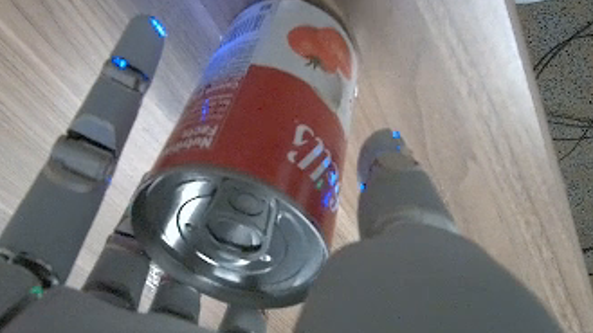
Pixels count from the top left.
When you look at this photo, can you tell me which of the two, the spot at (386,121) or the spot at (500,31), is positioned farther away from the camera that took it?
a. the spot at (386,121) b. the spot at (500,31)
a. the spot at (386,121)
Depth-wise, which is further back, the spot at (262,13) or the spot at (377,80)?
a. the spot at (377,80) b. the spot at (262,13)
a. the spot at (377,80)
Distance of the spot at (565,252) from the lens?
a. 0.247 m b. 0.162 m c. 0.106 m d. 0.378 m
a. 0.247 m
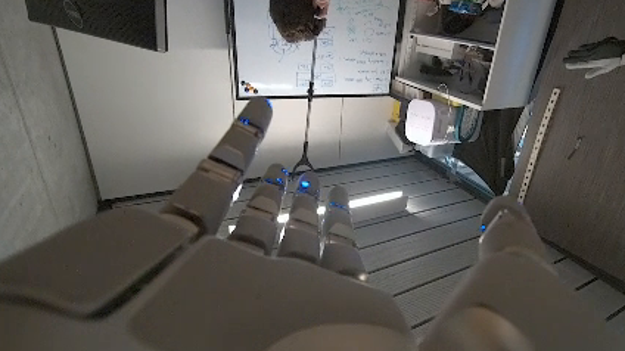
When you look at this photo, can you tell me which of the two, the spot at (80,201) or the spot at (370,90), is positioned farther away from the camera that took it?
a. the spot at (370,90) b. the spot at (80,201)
a. the spot at (370,90)
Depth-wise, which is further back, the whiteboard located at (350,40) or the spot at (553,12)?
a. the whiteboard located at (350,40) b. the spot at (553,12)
a. the whiteboard located at (350,40)
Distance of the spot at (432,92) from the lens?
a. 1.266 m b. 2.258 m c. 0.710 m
b. 2.258 m
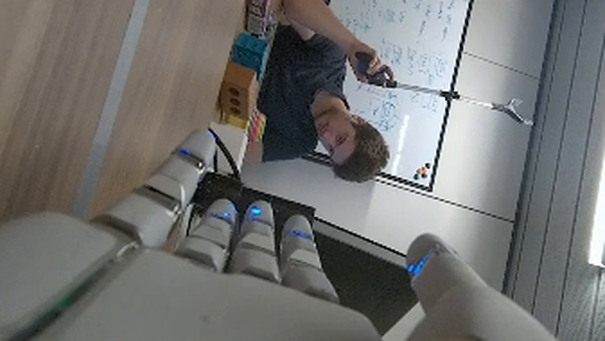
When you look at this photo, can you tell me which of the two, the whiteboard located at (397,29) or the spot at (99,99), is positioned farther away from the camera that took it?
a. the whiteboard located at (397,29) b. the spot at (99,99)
a. the whiteboard located at (397,29)
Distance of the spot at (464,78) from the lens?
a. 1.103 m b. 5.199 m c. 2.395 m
c. 2.395 m
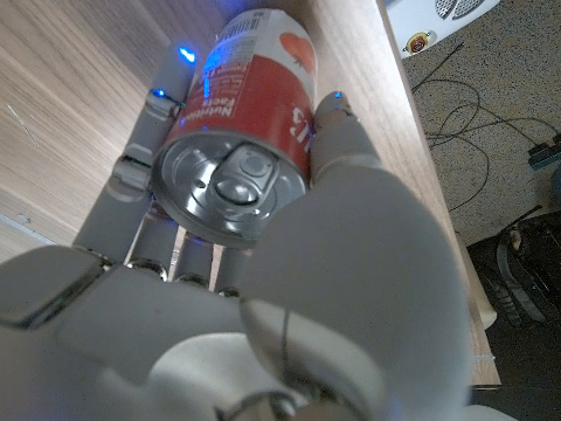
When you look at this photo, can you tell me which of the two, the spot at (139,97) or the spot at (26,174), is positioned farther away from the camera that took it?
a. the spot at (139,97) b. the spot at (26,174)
b. the spot at (26,174)
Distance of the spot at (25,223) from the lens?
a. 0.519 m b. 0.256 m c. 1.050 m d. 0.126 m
b. 0.256 m
